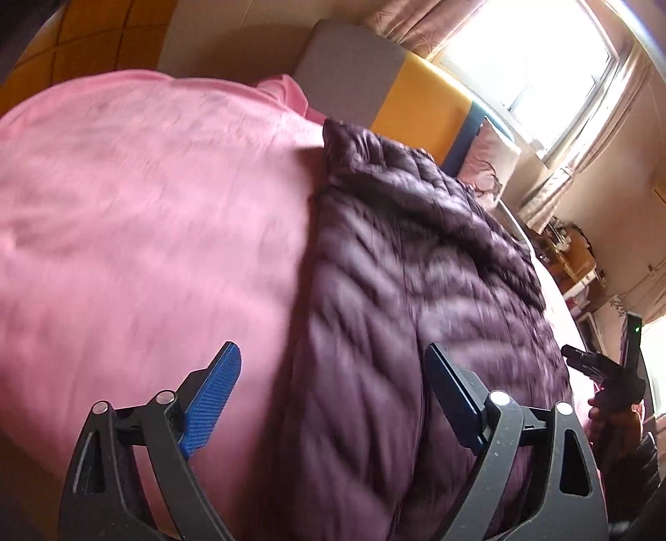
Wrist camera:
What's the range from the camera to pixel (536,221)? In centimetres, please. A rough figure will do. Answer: 142cm
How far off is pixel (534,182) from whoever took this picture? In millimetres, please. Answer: 1422mm
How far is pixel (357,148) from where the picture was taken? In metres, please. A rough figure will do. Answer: 0.29m
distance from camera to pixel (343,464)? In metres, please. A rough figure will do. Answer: 0.10m
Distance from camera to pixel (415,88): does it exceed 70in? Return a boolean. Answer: false
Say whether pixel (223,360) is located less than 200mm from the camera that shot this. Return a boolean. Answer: true
